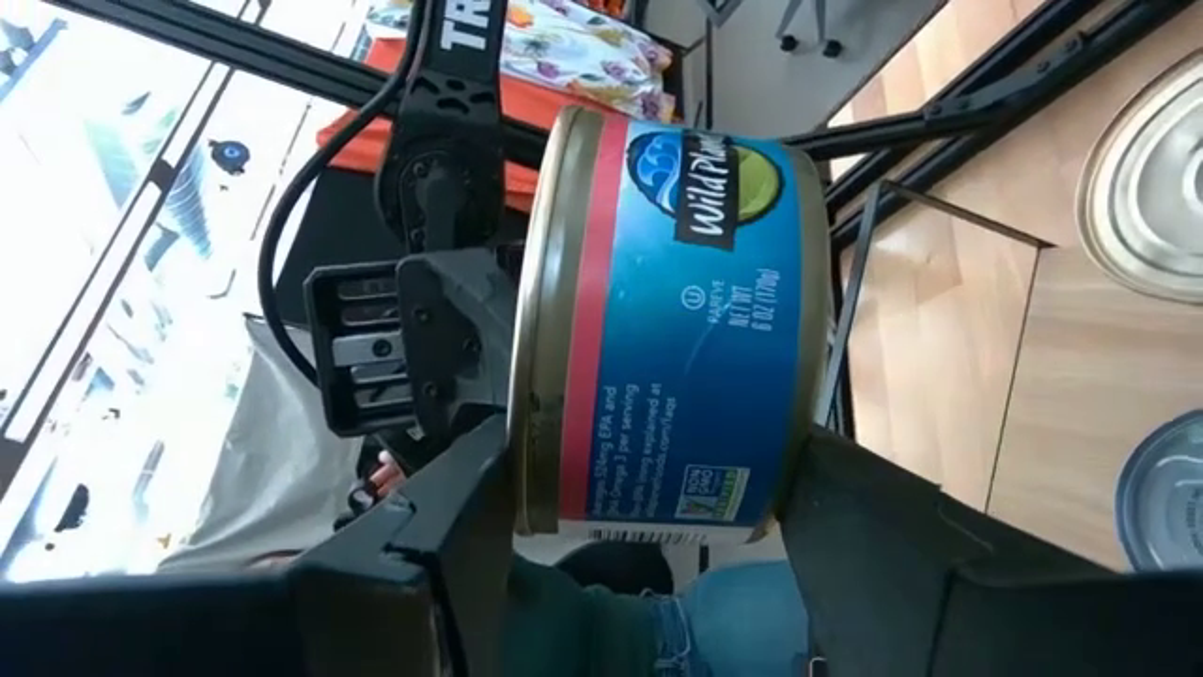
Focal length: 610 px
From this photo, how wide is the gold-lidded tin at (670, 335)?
4.5 cm

